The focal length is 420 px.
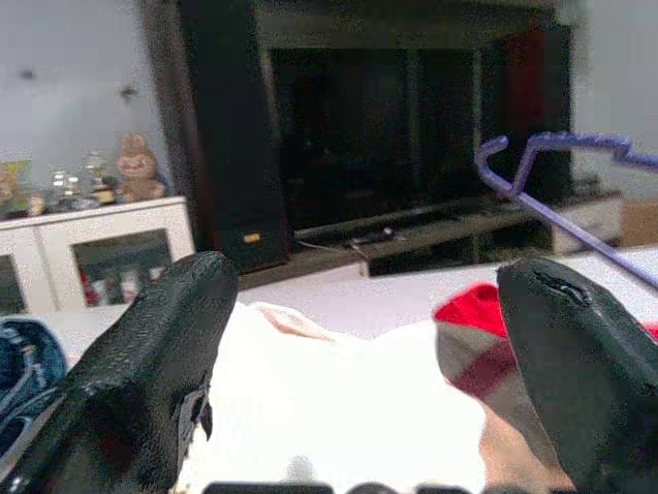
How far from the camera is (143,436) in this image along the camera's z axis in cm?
6.2

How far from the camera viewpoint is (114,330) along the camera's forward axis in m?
0.07

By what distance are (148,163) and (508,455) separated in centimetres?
152.0

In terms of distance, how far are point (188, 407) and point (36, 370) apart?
33.3cm

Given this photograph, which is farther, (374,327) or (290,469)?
(374,327)

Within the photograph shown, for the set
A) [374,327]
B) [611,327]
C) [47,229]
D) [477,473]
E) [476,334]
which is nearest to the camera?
[611,327]

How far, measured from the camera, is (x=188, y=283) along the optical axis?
8.0cm

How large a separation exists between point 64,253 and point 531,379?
1.30 metres

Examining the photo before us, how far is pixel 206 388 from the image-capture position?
8.4 cm

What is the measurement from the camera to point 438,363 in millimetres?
215

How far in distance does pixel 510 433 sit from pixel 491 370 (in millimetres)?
33

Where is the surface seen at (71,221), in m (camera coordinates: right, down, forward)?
(-0.694, -0.068, 1.138)

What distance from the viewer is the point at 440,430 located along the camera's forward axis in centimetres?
16.6

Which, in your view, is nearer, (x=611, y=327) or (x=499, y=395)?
(x=611, y=327)

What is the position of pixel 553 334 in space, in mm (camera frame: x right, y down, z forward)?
(42, 16, 79)

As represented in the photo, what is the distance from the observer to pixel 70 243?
1.15 metres

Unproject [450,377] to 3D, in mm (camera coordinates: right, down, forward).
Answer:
(60, 65, 209)

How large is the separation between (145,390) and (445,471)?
0.13 m

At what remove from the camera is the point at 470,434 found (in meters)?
0.17

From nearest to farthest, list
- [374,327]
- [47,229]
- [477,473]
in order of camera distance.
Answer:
[477,473] → [374,327] → [47,229]

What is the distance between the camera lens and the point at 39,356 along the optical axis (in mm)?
345
